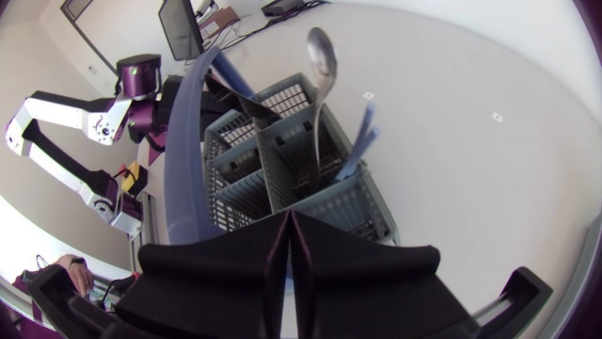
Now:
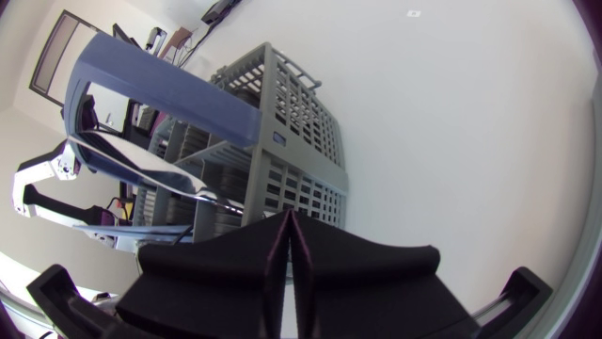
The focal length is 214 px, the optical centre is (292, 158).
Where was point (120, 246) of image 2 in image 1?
[118, 224]
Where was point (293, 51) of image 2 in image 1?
[386, 100]
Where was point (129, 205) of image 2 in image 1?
[131, 176]
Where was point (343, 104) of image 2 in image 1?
[433, 181]
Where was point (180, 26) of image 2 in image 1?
[228, 5]
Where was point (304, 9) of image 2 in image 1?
[395, 57]
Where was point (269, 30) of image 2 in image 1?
[354, 61]
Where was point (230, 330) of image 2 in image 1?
on the gripper
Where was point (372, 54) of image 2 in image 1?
[461, 142]
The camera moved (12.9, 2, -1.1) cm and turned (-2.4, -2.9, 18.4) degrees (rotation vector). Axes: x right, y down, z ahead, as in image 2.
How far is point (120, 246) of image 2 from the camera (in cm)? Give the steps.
Same point in image 1: (118, 224)
Lens distortion: too large to triangulate
Depth by eye ~ 37.2 cm
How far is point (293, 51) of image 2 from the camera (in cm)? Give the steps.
Same point in image 1: (386, 100)
Lens distortion: too large to triangulate
Depth by eye ~ 32.2 cm
